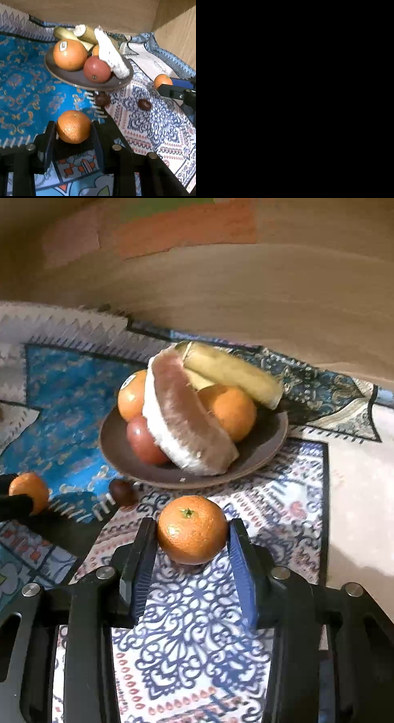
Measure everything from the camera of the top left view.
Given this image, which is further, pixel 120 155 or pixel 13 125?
pixel 13 125

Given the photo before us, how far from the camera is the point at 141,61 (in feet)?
1.123

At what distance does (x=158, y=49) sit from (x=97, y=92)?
39.8 centimetres

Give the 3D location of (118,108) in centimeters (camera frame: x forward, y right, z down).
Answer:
(20.6, 3.5, 1.7)

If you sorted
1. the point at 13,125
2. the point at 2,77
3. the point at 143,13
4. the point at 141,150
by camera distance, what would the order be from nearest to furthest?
the point at 13,125
the point at 141,150
the point at 2,77
the point at 143,13

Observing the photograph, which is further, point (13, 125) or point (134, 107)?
point (134, 107)

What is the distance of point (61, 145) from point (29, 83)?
0.413 feet

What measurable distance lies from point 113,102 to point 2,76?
0.214 metres

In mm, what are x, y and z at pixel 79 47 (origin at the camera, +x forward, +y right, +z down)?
(208, -31, -93)

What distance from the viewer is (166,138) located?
178 millimetres

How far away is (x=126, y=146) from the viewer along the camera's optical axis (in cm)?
15.6

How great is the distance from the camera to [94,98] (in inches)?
8.16

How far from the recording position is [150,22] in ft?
1.363

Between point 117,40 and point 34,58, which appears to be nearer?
point 34,58

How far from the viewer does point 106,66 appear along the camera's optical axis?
0.651 ft

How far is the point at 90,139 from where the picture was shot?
0.153 m

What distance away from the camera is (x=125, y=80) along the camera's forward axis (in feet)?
0.761

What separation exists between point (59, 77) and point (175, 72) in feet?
1.318

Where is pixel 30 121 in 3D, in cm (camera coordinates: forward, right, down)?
(14.7, -9.0, 3.3)

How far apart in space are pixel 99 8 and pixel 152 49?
285 mm

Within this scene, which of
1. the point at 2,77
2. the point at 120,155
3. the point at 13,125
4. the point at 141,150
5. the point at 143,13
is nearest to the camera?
the point at 120,155

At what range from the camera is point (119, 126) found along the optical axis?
178mm

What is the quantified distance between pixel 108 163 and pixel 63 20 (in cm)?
35.4
